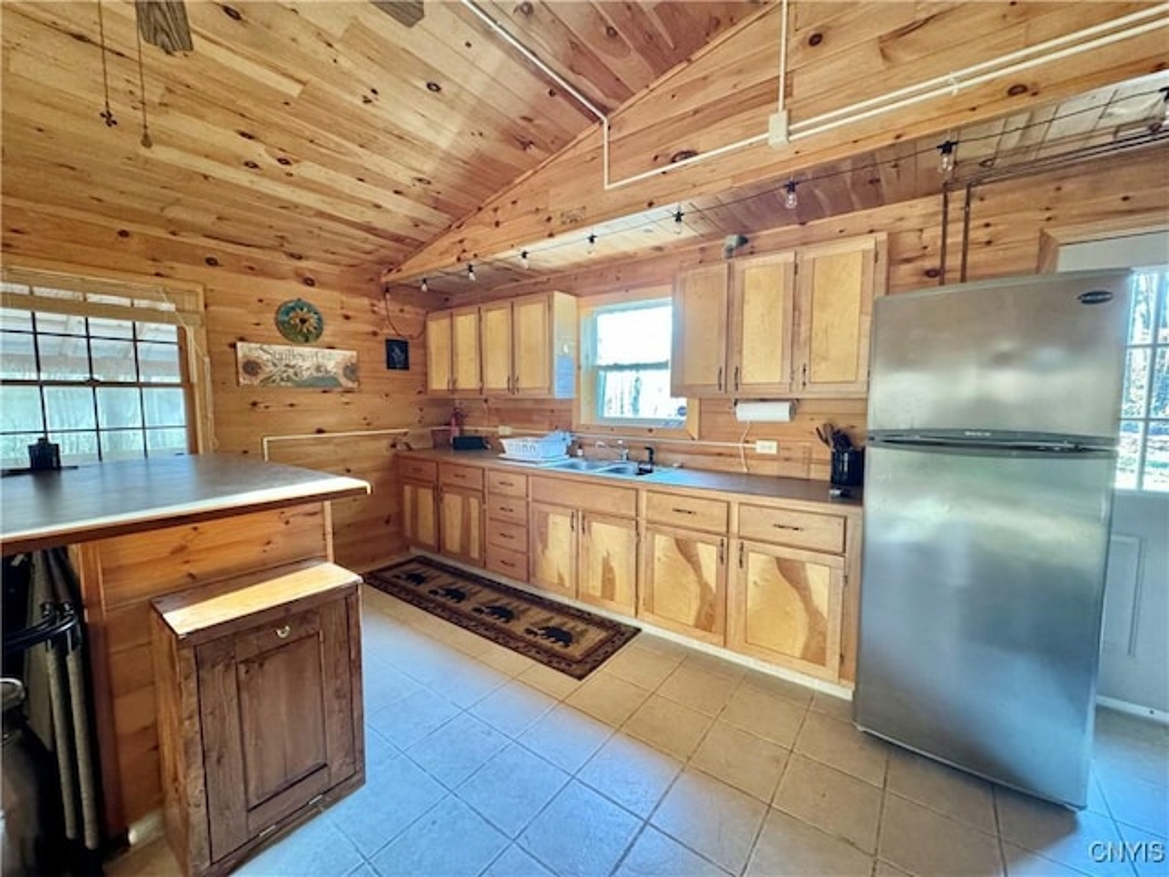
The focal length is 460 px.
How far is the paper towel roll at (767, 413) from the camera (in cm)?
272.1
